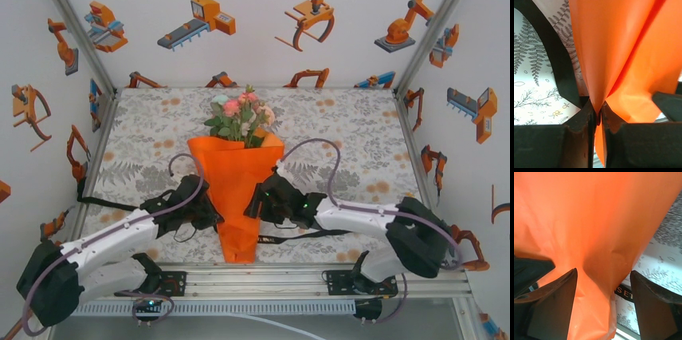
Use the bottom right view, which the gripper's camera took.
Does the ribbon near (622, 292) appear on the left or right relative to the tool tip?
Right
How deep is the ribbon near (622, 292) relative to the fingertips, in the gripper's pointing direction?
12 mm
